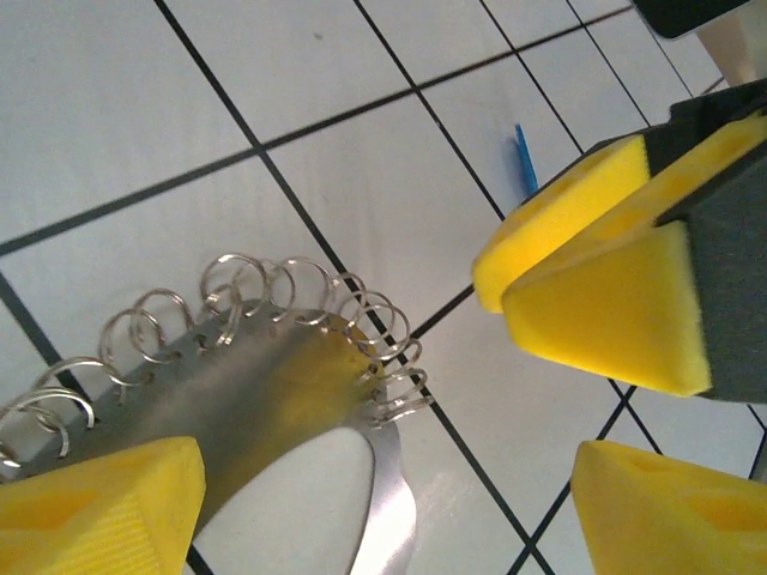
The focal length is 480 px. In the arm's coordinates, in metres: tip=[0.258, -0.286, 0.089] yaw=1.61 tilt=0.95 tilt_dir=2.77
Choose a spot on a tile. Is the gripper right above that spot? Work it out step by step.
Tile: pixel (361, 180)
Going straight down, the gripper lands at: (271, 468)
Offset right in the image ≈ 0.030 m
Offset up in the image ≈ 0.122 m
Image right, in the arm's axes = (cos(yaw), sin(yaw)) = (cos(1.61), sin(1.61)) = (-0.039, 0.999)
Image up, in the arm's axes = (-sin(yaw), cos(yaw)) = (-0.999, -0.039)
Move = offset right × image right + offset up × image up = 0.030 × (-0.039, 0.999) + 0.122 × (-0.999, -0.039) = (-0.123, 0.025) m
Goal = tip + move = (0.258, -0.286) + (-0.123, 0.025) = (0.135, -0.261) m
Distance to move = √((-0.123)² + 0.025²) = 0.126 m
Lined up (within 0.02 m)? 0.126 ≥ 0.02, so no
